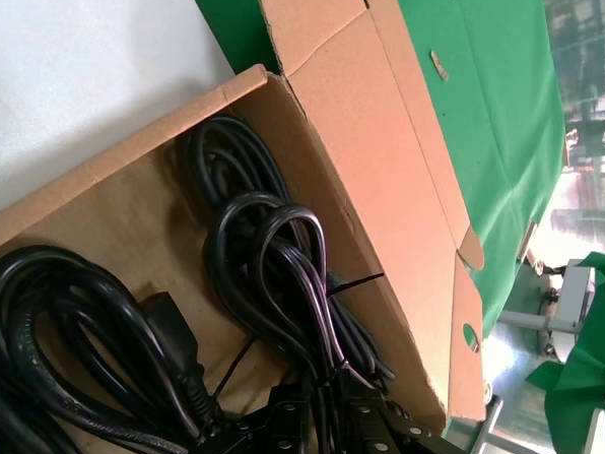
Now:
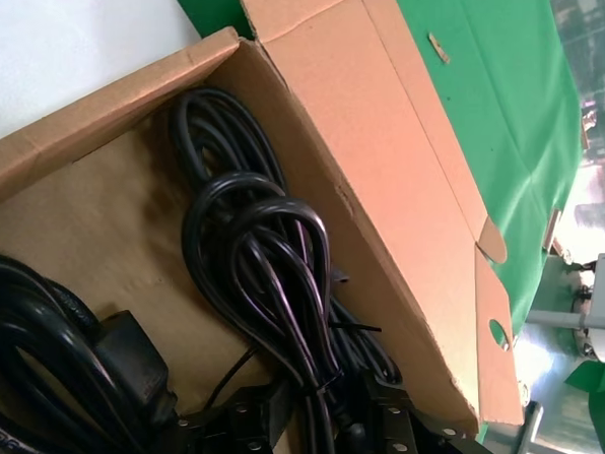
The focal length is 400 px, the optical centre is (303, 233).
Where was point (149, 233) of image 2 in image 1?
[169, 236]
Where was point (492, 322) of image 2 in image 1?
[466, 326]
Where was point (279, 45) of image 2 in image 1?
[300, 75]
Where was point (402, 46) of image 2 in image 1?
[405, 63]
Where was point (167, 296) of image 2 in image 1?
[182, 294]
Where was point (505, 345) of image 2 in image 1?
[474, 347]
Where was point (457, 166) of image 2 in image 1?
[446, 179]
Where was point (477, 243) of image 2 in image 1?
[458, 250]
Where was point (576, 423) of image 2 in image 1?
[531, 416]
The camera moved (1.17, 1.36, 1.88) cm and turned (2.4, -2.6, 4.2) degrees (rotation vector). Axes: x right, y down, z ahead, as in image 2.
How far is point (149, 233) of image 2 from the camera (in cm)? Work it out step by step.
In image 1: (169, 236)
Lens distortion: small
Corrected for the turn = (169, 236) rotated by (-2.4, 2.6, -4.2) degrees = (190, 262)
Disparity in x = 190 - 149 = 41 px
Pixels from centre = 190 - 303 = -113 px
Depth = (focal length × move right - pixels from centre × move ahead) / disparity = (400 × 1.17 - (-113) × 1.88) / 41 = (468 - (-212.44)) / 41 = 680.44 / 41 = 16.6 cm
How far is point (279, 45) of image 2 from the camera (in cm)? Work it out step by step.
In image 1: (300, 75)
Lens distortion: small
Corrected for the turn = (300, 75) rotated by (-2.4, 2.6, -4.2) degrees = (307, 94)
Disparity in y = 94 - 45 = 49 px
Pixels from centre = 94 - 233 = -139 px
Depth = (focal length × move down - pixels from centre × move ahead) / disparity = (400 × 1.36 - (-139) × 1.88) / 49 = (544 - (-261.32)) / 49 = 805.32 / 49 = 16.4 cm
